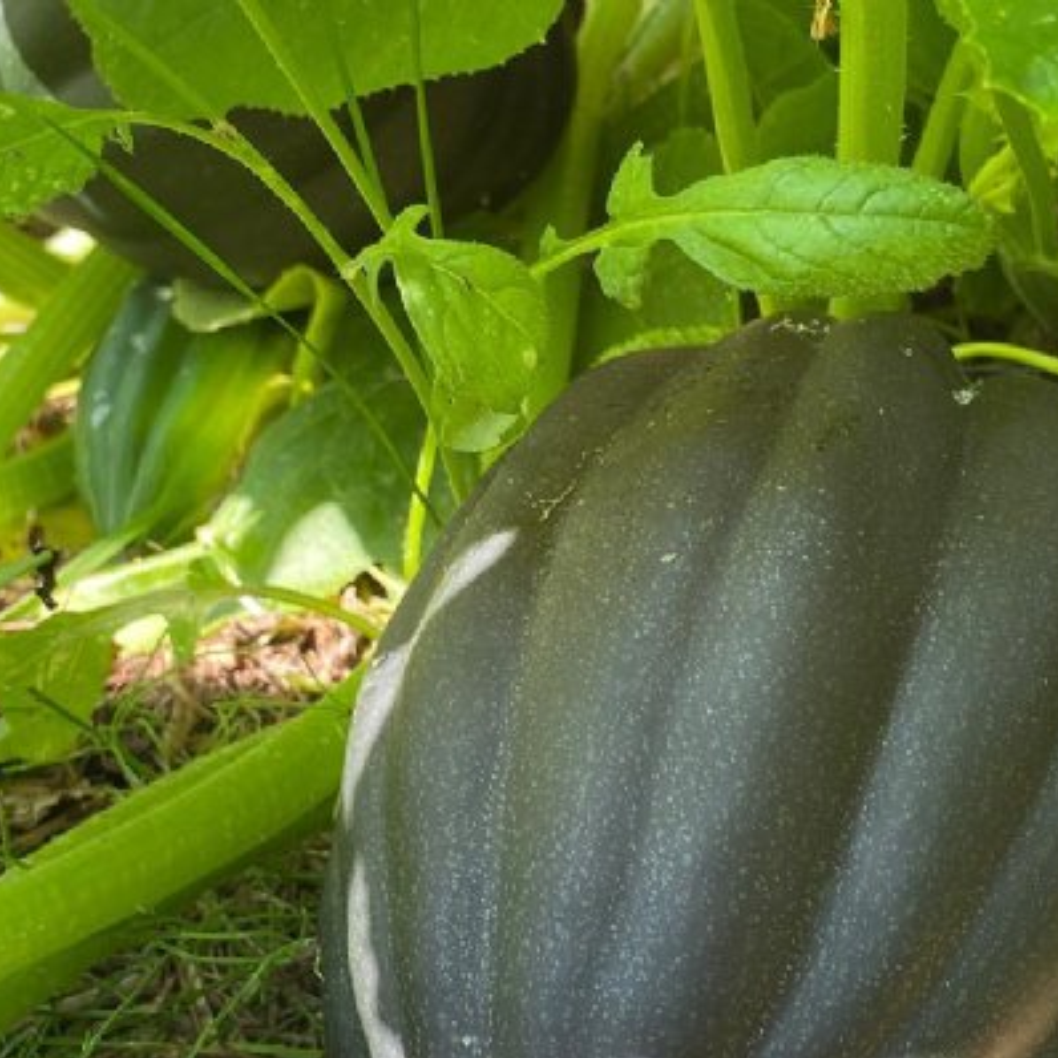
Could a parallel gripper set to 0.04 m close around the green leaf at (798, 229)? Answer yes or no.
yes
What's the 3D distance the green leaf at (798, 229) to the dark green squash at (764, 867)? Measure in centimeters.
Looks like 9.3 cm.
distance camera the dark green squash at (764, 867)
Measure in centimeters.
51.2 cm or so.
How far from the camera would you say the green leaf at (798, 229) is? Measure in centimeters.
52.1 cm or so.
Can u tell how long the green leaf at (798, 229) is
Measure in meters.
Estimated 0.059 m.
